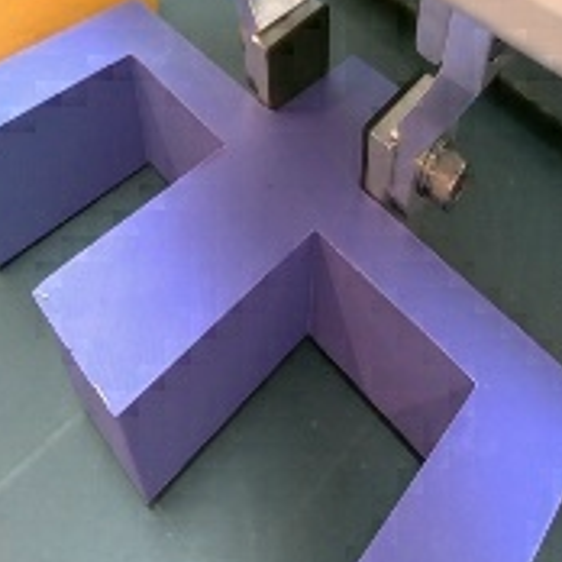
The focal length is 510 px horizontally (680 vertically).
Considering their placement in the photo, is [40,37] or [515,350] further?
[40,37]

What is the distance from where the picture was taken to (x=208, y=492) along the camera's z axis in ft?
0.385

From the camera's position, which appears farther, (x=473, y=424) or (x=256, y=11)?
(x=256, y=11)

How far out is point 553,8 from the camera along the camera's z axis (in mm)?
65

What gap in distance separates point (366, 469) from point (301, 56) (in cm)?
8.3

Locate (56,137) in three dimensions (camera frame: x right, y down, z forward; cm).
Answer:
(-6.3, -3.0, 14.6)

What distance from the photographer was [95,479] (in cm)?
11.8

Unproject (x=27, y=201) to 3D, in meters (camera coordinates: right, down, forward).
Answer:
(-0.072, -0.017, 0.147)

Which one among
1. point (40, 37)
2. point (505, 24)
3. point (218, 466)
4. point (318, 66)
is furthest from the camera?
point (40, 37)

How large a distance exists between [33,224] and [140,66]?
4.7cm

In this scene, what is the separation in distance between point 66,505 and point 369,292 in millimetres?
78

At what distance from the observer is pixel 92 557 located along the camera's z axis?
110 mm

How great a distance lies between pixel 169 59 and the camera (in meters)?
0.150

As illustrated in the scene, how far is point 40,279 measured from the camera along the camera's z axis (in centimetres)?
14.7

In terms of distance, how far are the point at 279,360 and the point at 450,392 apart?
46mm

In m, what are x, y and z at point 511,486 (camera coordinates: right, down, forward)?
(0.041, 0.027, 0.086)

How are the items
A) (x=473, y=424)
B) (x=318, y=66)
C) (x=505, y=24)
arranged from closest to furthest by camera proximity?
(x=505, y=24) → (x=473, y=424) → (x=318, y=66)

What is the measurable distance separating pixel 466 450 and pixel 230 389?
0.055 m

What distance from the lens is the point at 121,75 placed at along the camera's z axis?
0.153 metres

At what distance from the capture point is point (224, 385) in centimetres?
11.7

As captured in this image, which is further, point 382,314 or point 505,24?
point 382,314

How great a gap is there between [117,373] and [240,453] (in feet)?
0.124

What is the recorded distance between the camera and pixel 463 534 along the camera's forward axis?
82 millimetres
